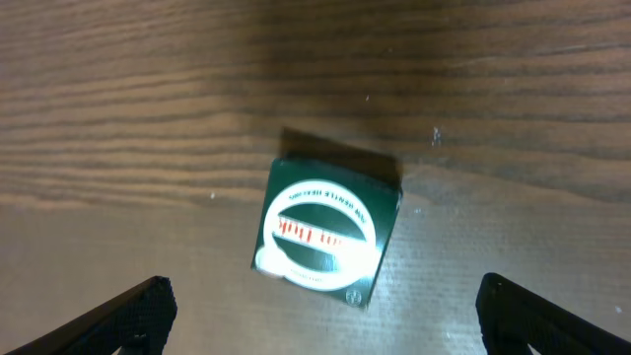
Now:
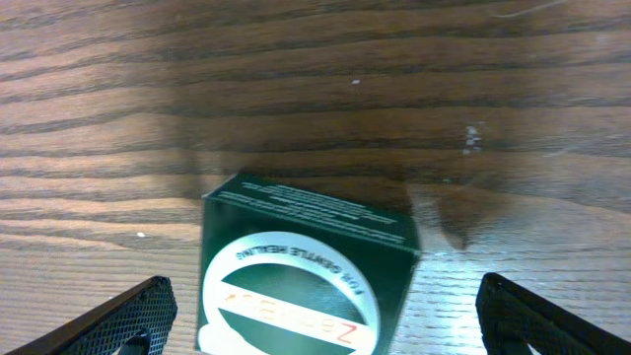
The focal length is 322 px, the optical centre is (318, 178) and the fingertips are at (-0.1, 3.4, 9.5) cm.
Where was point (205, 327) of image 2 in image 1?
[261, 249]
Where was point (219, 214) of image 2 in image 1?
[279, 172]
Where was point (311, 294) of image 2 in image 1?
[335, 222]
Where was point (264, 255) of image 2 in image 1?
[307, 197]
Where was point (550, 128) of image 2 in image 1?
[481, 132]
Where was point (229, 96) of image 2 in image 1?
[287, 104]
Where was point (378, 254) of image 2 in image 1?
[377, 196]
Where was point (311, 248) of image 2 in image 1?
[337, 192]
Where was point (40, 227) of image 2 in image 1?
[139, 190]
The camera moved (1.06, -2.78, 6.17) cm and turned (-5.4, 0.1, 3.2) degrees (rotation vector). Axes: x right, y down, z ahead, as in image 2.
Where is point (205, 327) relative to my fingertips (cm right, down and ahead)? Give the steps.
In image 1: (261, 249)
Lens distortion: small
With the camera's turn undone = (261, 249) rotated by (5.4, -0.1, -3.2) degrees = (265, 221)
Shift in y = 221 − 327 = -106 px
Pixels from centre = 221 − 178 = 43 px
Depth = (focal length × move down − pixels from centre × move ahead) ÷ shift = (322 × (-2.78) − 43 × 6.17) ÷ (-106) = (-895.16 − 265.31) ÷ (-106) = -1160.47 ÷ (-106) = 10.9 cm
Right of the camera = (x − centre x) × depth ÷ focal length = (205 − 318) × 10.9 ÷ 322 = -3.8 cm
Down from the camera = (y − centre y) × depth ÷ focal length = (327 − 178) × 10.9 ÷ 322 = 5.0 cm
Offset = (right, down, depth) − fingertips = (-3.8, 5.0, 10.9) − (-0.1, 3.4, 9.5) = (-3.7, 1.6, 1.4) cm
If I closed now, would that point be between the fingertips? no
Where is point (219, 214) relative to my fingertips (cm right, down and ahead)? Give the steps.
In image 1: (279, 172)
Lens distortion: small
With the camera's turn undone = (279, 172) rotated by (5.4, -0.1, -3.2) degrees = (277, 144)
Shift in y = 144 − 214 = -70 px
Pixels from centre = 144 − 178 = -34 px
Depth = (focal length × move down − pixels from centre × move ahead) ÷ shift = (322 × (-2.78) − (-34) × 6.17) ÷ (-70) = (-895.16 − (-209.78)) ÷ (-70) = -685.38 ÷ (-70) = 9.8 cm
Right of the camera = (x − centre x) × depth ÷ focal length = (219 − 318) × 9.8 ÷ 322 = -3.0 cm
Down from the camera = (y − centre y) × depth ÷ focal length = (214 − 178) × 9.8 ÷ 322 = 1.1 cm
Offset = (right, down, depth) − fingertips = (-3.0, 1.1, 9.8) − (-0.1, 3.4, 9.5) = (-2.9, -2.3, 0.3) cm
If I closed now, would that point be between the fingertips? no
